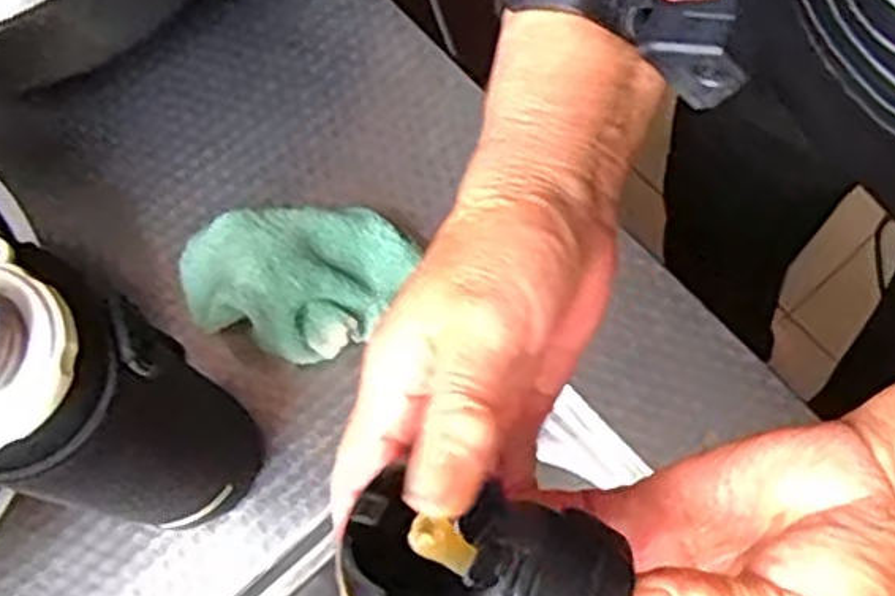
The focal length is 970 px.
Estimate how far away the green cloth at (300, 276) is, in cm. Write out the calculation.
Edges: (178, 259), (421, 257)
Physical size ~ 12.9 cm
Size in pixels = sqrt((421 - 178)**2 + (259 - 257)**2) = 243 px
Depth = focal length * physical size / size in pixels = 970 * 12.9 / 243 = 51.5 cm
